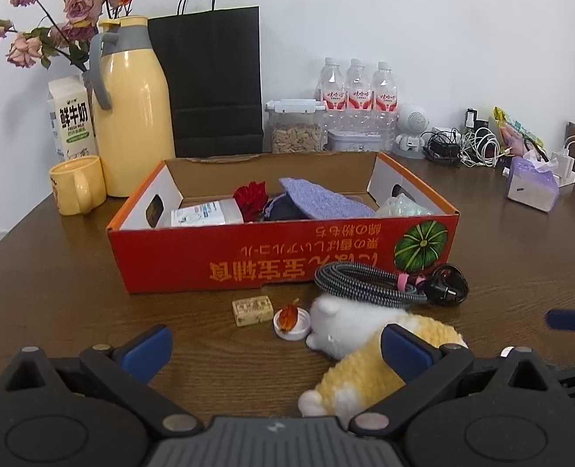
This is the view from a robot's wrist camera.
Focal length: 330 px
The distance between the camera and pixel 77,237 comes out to 39.7 cm.
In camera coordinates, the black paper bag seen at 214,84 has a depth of 58.6 cm.
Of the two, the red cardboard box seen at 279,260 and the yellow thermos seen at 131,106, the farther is the yellow thermos.
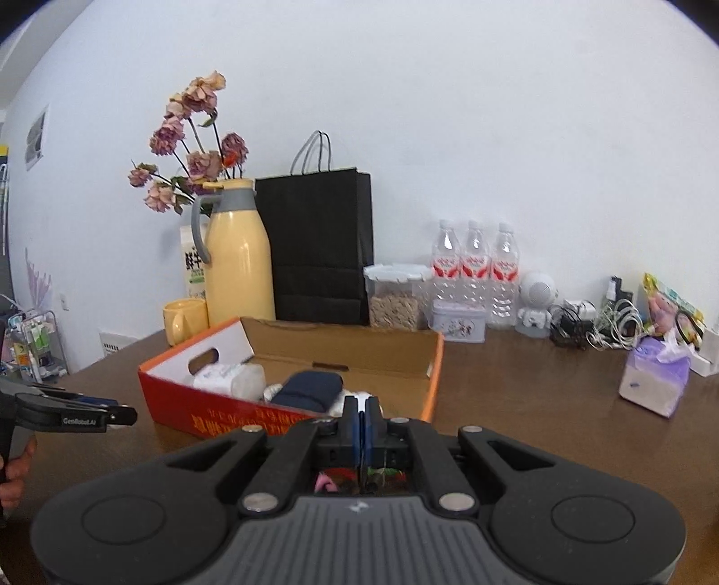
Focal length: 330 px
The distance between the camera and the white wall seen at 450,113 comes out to 60.9 cm.
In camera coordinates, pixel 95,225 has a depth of 100.4 cm.
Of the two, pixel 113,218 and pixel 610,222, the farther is pixel 113,218.
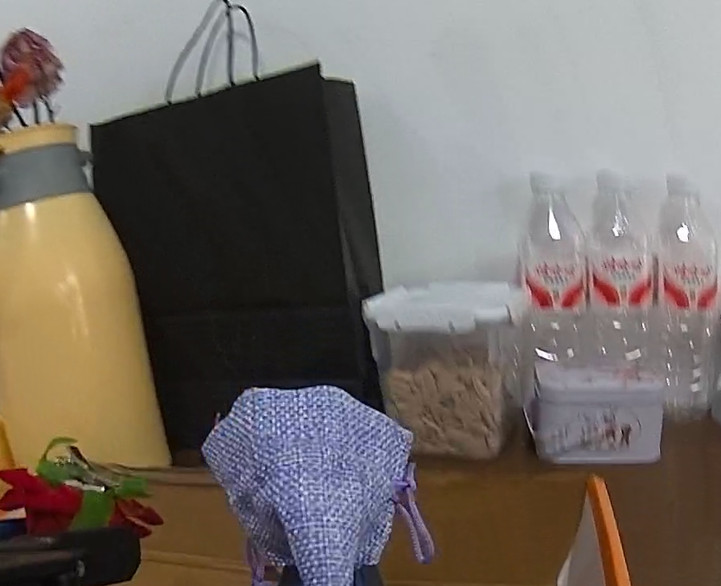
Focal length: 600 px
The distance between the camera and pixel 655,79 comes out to 49.8 cm.
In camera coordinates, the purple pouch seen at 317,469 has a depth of 12.2 cm.
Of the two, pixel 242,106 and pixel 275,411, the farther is pixel 242,106.
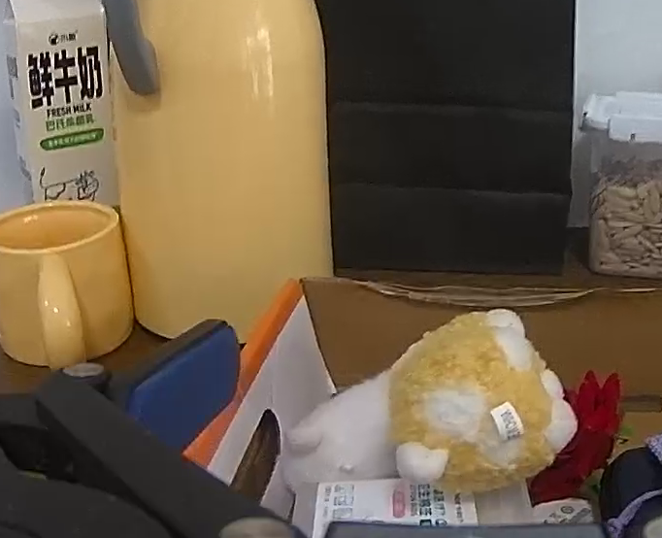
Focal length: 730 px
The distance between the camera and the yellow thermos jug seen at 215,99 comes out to 39.9 cm.
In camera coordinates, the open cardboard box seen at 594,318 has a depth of 34.5 cm.
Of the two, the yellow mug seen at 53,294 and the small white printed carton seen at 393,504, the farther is the yellow mug.
